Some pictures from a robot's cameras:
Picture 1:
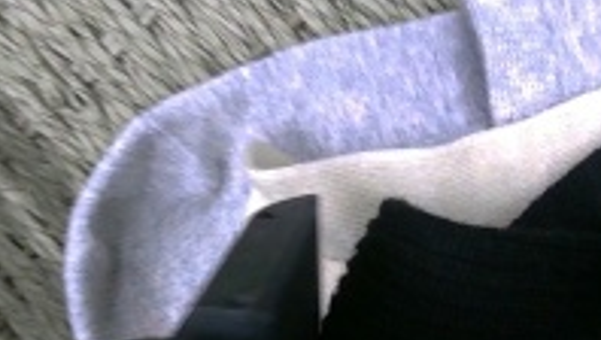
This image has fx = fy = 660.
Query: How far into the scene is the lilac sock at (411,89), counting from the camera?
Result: Maybe 12.5 cm.
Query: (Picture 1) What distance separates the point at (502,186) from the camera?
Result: Roughly 11.2 cm from the viewpoint.
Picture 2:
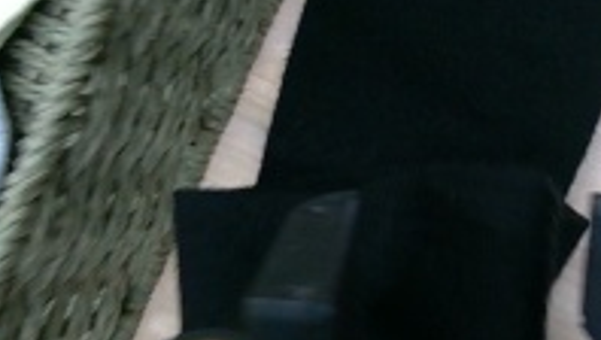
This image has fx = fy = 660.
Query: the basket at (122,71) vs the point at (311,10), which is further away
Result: I'd go with the point at (311,10).
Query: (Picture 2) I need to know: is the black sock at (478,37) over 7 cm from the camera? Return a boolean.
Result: true
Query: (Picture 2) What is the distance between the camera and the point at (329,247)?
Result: The depth is 8.7 cm.
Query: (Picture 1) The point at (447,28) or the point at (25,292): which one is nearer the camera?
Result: Pretty sure it's the point at (447,28).
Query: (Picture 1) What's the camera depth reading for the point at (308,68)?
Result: It's about 13.0 cm away.
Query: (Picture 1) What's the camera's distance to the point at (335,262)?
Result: Maybe 10.7 cm.
